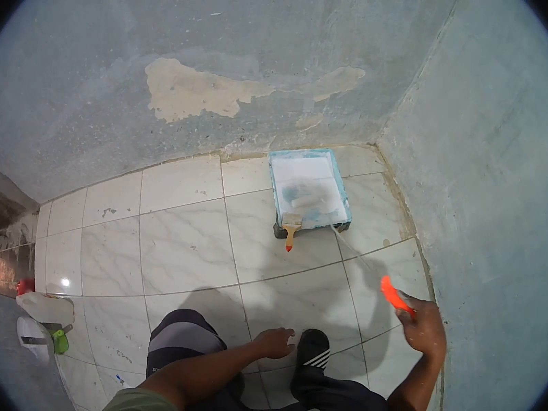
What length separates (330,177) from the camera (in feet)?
2.857

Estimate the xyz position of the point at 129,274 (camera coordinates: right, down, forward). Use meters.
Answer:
(-0.591, 0.282, 0.682)

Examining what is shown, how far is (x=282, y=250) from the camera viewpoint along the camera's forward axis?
2.512ft

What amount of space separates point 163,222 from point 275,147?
1.944ft

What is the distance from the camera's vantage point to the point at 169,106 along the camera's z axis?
24.87 inches

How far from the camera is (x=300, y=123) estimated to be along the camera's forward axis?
2.885 ft

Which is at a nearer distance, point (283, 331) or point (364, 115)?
point (283, 331)

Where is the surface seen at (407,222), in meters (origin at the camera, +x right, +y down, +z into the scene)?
(0.628, 0.080, 0.853)

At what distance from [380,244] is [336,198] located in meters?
0.277

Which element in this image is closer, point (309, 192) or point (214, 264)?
point (214, 264)

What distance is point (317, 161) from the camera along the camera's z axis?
89.6 centimetres

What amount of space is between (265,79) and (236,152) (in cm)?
37.7

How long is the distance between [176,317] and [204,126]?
0.686 m

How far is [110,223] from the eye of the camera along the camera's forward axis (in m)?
0.771

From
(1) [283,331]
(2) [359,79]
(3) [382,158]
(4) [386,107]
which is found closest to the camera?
(1) [283,331]

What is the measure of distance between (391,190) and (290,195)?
0.509 m

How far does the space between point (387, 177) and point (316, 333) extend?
77.4cm

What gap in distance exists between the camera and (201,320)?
1.527 ft

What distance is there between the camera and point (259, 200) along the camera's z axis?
84.5 centimetres

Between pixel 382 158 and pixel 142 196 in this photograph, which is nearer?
pixel 142 196

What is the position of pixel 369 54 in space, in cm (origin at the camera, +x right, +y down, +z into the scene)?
(33.8, -53.9, 55.2)

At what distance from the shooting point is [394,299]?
1.191 ft

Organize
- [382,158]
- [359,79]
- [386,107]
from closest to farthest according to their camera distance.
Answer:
[359,79]
[386,107]
[382,158]
